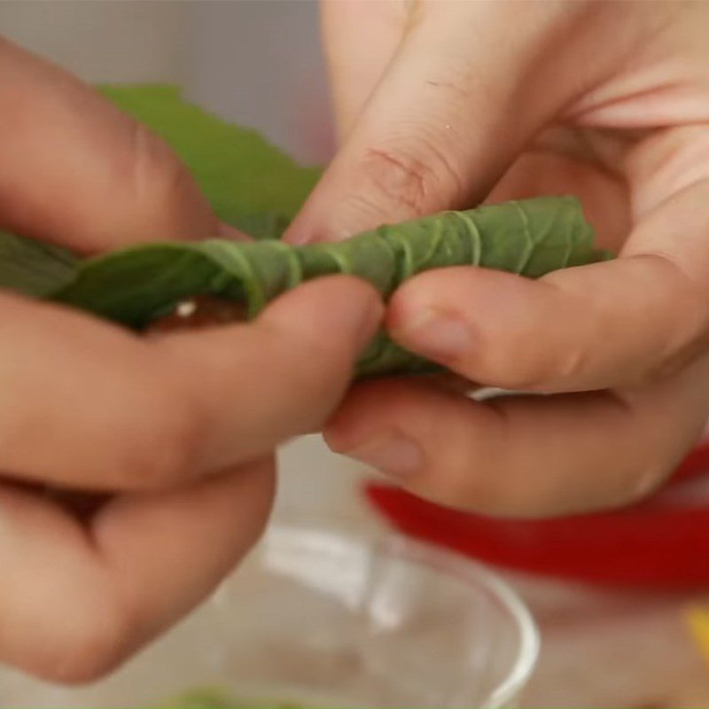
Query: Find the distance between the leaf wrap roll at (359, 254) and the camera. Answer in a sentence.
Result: It's roughly 22 cm from the lens.
